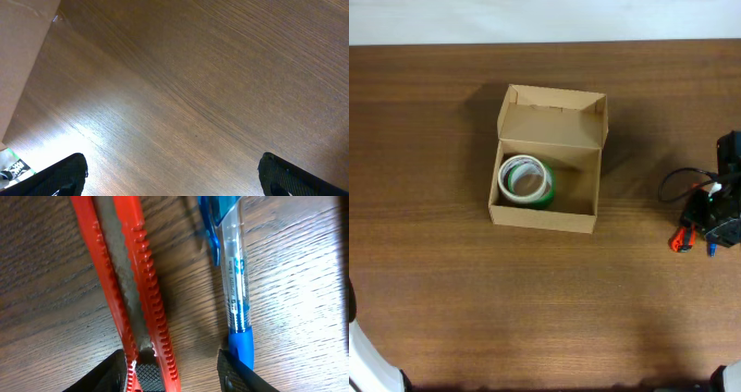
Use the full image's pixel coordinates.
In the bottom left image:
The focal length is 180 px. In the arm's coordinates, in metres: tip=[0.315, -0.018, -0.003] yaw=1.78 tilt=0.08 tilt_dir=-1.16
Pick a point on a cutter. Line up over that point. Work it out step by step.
Cutter: pixel (136, 277)
Going straight down, the gripper lands at: (172, 357)
Error right in the image ≈ -0.016 m
Error up in the image ≈ 0.044 m
Image right, in the arm's axes = (cos(yaw), sin(yaw)) = (cos(1.78), sin(1.78)) = (-0.208, 0.978)
Image up, in the arm's axes = (-sin(yaw), cos(yaw)) = (-0.978, -0.208)
Move = error right × image right + error up × image up = -0.016 × (-0.208, 0.978) + 0.044 × (-0.978, -0.208) = (-0.040, -0.025) m
Target = tip + move = (0.315, -0.018) + (-0.040, -0.025) = (0.275, -0.043) m
Length of the move = √((-0.040)² + (-0.025)²) = 0.047 m
Already lined up (within 0.02 m)? 0.047 ≥ 0.02, so no
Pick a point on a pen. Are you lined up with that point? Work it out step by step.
Pen: pixel (235, 277)
Going straight down, the gripper lands at: (172, 357)
Error right in the image ≈ 0.026 m
Error up in the image ≈ 0.047 m
Image right, in the arm's axes = (cos(yaw), sin(yaw)) = (cos(1.78), sin(1.78)) = (-0.208, 0.978)
Image up, in the arm's axes = (-sin(yaw), cos(yaw)) = (-0.978, -0.208)
Move = error right × image right + error up × image up = 0.026 × (-0.208, 0.978) + 0.047 × (-0.978, -0.208) = (-0.051, 0.016) m
Target = tip + move = (0.315, -0.018) + (-0.051, 0.016) = (0.264, -0.002) m
Length of the move = √((-0.051)² + 0.016²) = 0.053 m
Lined up (within 0.02 m)? 0.053 ≥ 0.02, so no
